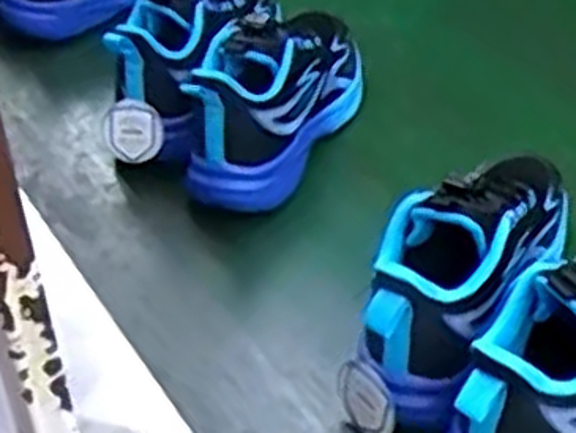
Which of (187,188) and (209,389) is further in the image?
(187,188)

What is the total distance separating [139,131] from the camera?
2.748 ft

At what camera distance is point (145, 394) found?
24.81 inches

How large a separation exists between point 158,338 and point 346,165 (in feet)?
0.779

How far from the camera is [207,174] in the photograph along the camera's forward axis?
777 millimetres

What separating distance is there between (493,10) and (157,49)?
0.684m

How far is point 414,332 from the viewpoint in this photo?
23.15 inches

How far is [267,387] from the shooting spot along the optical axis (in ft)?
2.212

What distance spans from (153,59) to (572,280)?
0.384 meters

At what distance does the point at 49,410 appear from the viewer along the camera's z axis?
1.504ft

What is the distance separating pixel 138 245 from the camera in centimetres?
78.9

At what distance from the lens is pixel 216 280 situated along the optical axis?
0.818 m

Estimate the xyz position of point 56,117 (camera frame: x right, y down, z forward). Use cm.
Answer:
(-21.0, -9.0, 95.2)

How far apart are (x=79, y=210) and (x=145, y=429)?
25.0 cm

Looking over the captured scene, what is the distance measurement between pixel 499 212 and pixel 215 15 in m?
0.349

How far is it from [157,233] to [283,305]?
0.114 meters

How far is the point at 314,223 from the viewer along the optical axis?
2.724ft

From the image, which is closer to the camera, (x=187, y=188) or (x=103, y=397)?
(x=103, y=397)

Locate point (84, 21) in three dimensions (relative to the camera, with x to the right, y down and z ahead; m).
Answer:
(-0.201, -0.193, 1.031)

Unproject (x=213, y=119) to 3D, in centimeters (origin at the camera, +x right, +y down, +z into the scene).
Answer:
(-5.3, -7.0, 75.0)
